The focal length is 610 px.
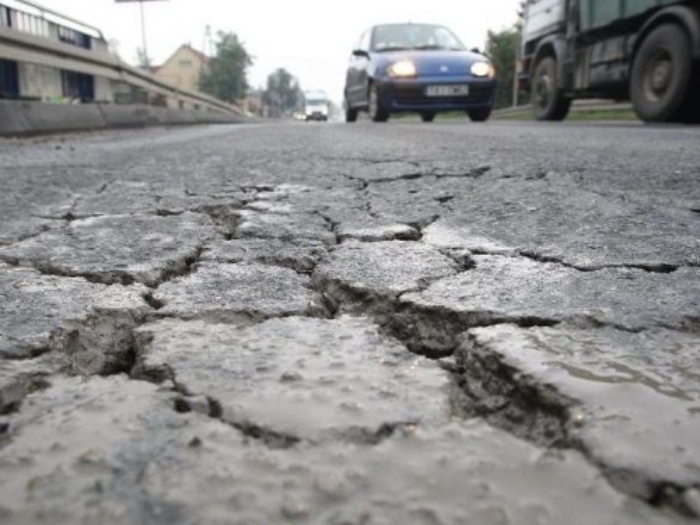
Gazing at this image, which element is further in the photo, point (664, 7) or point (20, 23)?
point (20, 23)

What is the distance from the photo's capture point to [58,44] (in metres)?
7.04

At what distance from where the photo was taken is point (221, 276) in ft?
4.54

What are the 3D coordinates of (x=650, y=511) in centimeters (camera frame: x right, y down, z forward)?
(29, 24, 60)

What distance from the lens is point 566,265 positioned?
1.41 m

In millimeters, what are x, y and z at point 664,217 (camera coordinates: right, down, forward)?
(926, -132, 1826)

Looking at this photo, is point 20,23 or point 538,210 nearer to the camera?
point 538,210

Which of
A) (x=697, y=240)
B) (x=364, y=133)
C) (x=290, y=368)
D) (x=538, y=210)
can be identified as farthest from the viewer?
(x=364, y=133)

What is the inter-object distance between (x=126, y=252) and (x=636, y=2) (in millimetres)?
6710

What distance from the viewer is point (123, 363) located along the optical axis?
975 mm

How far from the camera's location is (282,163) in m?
3.49

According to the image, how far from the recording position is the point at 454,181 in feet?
8.66

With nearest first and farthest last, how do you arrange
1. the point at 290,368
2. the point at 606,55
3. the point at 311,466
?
the point at 311,466, the point at 290,368, the point at 606,55

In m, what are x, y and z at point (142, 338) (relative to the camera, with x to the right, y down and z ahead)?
(-0.35, 0.13, 1.04)

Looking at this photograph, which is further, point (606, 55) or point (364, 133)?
point (606, 55)

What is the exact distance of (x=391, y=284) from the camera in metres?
1.30

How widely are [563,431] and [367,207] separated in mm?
1486

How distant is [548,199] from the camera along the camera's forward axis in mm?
2147

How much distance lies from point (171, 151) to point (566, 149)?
103 inches

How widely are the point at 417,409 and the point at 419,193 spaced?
5.48 ft

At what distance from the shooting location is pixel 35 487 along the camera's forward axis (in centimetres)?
64

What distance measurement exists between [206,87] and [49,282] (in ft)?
186

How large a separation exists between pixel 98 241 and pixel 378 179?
1.41 metres
